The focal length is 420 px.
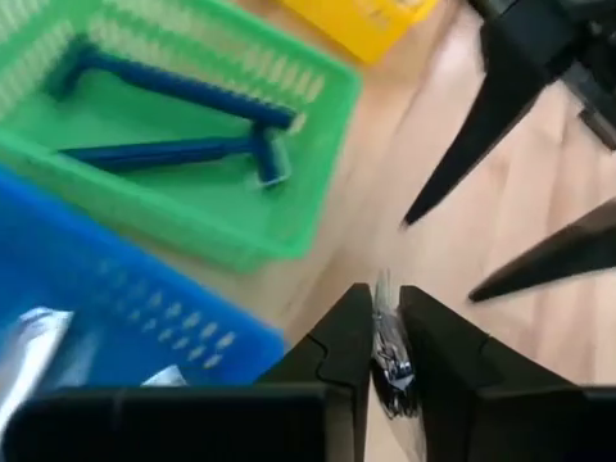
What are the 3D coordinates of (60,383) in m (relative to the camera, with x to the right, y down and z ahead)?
(-0.090, 0.056, 0.160)

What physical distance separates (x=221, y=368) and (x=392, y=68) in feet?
0.82

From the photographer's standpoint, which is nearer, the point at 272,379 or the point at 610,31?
the point at 272,379

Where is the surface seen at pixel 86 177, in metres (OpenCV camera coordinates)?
(-0.072, -0.017, 0.143)

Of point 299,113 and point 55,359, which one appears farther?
point 299,113

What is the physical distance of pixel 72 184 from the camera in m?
0.15

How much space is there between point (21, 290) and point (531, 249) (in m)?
0.20

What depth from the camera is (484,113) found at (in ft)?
0.47

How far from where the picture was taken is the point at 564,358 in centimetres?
24.4

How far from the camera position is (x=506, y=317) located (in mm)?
244

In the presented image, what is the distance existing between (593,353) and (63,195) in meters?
0.31

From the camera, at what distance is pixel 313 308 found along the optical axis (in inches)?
8.22

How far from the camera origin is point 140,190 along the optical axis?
146 millimetres

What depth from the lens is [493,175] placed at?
0.30 metres

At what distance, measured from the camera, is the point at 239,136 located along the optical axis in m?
0.22

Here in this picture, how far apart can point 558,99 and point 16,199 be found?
0.43 m

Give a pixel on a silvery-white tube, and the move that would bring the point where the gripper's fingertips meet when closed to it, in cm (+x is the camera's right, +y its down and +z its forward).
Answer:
(31, 347), offset (-11.8, 2.1, 4.8)

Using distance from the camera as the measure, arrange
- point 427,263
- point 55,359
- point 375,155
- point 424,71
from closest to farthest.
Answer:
1. point 55,359
2. point 427,263
3. point 375,155
4. point 424,71
